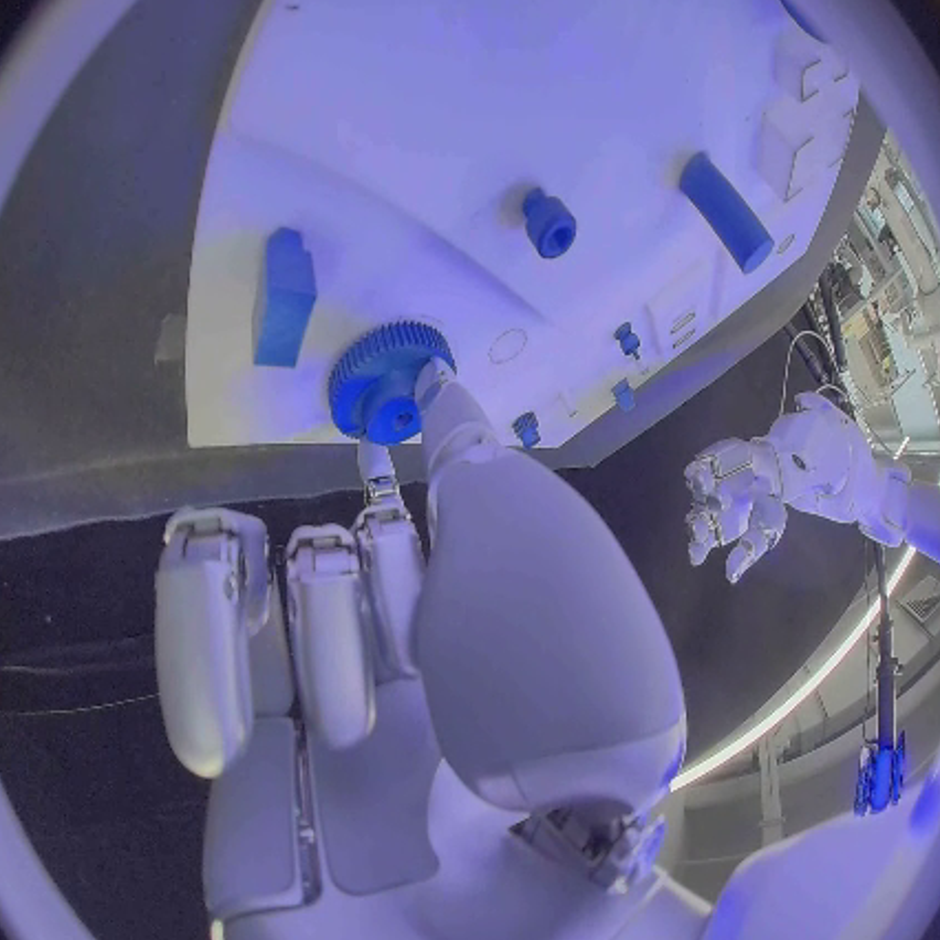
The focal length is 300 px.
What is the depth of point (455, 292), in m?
0.108
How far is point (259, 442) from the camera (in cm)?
13.0
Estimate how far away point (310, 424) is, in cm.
14.0
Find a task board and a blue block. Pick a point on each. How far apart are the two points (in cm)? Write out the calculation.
Task board: pixel (493, 164), depth ≈ 5.9 cm
Blue block: pixel (283, 294), depth ≈ 5.4 cm
Gap in the image plane ≈ 5.8 cm
Depth gap = 5.9 − 5.4 = 0.5 cm
Total distance = √(gap in the image plane² + depth gap²) = √(5.8² + 0.5²) = 5.8 cm
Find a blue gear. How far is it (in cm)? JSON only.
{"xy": [391, 387], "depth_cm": 11.8}
